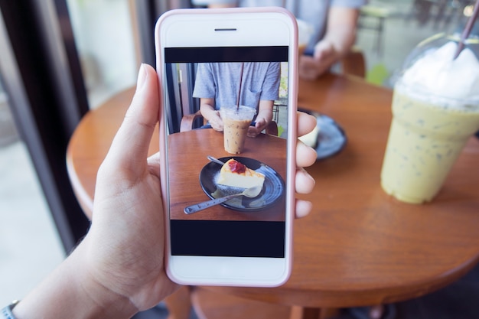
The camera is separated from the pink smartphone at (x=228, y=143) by 24.6 centimeters.
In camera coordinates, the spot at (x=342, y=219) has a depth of 28.4 centimeters.
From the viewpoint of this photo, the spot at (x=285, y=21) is 23.9 centimeters away.
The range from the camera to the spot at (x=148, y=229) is 24.6 centimeters.
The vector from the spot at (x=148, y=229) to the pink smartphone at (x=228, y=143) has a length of 6.0 centimeters.
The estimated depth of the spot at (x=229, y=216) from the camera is 25.1 centimeters.
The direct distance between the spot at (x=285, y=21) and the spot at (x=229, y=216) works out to 10.3 centimeters.
